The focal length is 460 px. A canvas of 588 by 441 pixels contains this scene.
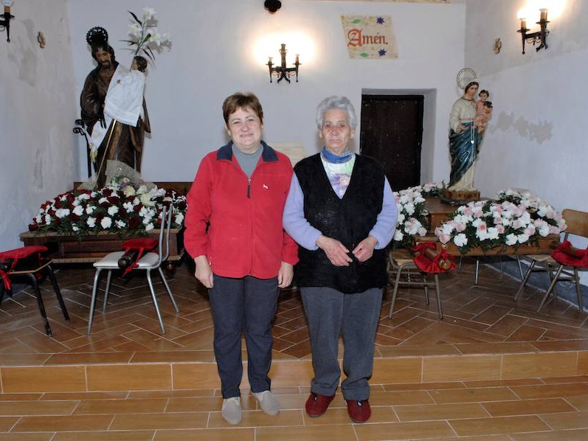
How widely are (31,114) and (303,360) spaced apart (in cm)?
407

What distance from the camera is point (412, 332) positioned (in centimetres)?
341

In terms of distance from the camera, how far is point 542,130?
475 cm

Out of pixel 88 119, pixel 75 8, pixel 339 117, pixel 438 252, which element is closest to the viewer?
pixel 339 117

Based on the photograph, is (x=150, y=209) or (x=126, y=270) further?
(x=150, y=209)

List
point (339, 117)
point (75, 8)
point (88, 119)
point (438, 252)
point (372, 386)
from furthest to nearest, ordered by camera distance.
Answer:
point (75, 8), point (88, 119), point (438, 252), point (372, 386), point (339, 117)

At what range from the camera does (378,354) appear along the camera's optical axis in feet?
9.94

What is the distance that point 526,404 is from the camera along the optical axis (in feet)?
9.01

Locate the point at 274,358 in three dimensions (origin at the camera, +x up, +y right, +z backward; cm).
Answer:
(-89, -12, -300)

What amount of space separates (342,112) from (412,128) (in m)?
5.24

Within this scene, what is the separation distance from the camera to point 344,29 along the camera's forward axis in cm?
656

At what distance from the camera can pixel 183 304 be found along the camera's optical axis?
159 inches

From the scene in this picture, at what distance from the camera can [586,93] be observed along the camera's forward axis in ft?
13.4

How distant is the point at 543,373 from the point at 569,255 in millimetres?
1124

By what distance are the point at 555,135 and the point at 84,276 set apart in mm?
5058

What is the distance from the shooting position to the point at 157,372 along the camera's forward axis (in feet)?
9.54

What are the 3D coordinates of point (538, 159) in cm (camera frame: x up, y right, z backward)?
(63, 253, -484)

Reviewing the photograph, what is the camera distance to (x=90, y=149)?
5.01m

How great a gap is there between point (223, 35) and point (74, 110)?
7.47ft

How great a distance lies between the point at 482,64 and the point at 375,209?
4712mm

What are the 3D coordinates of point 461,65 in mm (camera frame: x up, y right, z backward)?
(2228, 2402, -6686)

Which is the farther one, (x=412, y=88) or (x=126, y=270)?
(x=412, y=88)
